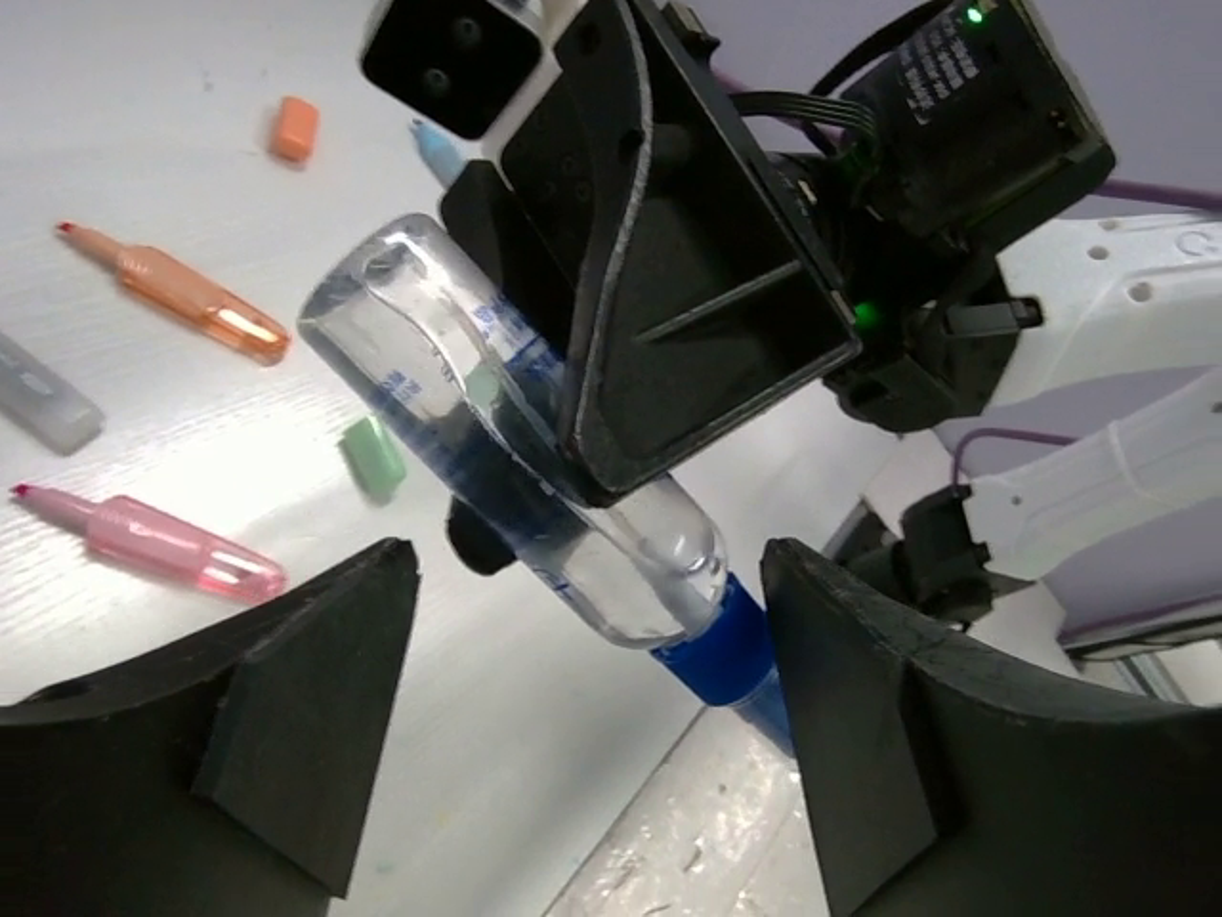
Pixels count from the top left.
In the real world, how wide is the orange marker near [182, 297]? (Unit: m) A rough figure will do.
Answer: 0.03 m.
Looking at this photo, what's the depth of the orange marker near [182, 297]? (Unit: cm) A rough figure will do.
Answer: 39 cm.
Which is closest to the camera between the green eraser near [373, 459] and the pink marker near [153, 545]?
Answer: The pink marker.
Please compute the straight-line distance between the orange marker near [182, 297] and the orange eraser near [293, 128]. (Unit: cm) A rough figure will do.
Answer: 15 cm.
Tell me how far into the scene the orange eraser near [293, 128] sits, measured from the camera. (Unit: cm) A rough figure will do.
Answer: 47 cm.
